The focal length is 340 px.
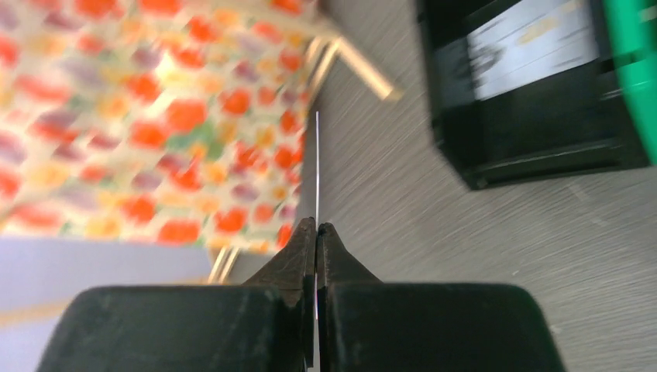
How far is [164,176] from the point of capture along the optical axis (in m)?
0.339

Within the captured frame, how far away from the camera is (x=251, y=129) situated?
1.294 ft

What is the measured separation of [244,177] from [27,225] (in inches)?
7.78

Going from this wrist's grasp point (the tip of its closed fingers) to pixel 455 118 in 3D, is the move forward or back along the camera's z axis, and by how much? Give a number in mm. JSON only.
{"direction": "forward", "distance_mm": 128}

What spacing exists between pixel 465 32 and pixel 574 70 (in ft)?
0.329

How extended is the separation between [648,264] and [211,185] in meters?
0.378

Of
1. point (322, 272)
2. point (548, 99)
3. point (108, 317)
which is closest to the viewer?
point (108, 317)

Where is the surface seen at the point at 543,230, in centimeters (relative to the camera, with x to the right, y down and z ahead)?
(18.2, 3.4, 27.7)

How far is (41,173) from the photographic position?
11.08 inches

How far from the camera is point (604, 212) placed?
0.804 feet

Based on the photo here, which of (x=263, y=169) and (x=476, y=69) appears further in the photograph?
(x=263, y=169)

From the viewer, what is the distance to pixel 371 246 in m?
0.429

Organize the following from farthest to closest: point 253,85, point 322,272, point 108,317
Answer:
point 253,85, point 322,272, point 108,317

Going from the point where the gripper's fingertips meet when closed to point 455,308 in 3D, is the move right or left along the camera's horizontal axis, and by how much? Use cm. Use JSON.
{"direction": "right", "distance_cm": 1.6}

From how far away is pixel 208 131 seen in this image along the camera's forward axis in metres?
0.363

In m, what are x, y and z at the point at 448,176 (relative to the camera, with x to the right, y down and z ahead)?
(0.127, -0.014, 0.344)

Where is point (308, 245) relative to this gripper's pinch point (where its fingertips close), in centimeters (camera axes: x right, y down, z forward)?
(-0.2, 0.0, -3.7)

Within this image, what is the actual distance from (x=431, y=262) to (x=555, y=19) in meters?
0.245

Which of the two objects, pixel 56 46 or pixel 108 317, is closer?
pixel 108 317

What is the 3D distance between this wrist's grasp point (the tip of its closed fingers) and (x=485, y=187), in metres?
0.202

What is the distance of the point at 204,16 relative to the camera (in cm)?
35.1

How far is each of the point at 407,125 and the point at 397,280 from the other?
7.21 inches

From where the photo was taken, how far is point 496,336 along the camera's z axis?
1.21 inches

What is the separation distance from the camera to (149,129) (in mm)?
329

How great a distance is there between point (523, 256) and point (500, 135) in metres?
0.109

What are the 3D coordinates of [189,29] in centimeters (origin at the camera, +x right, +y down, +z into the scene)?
(-14.0, -16.7, 34.4)
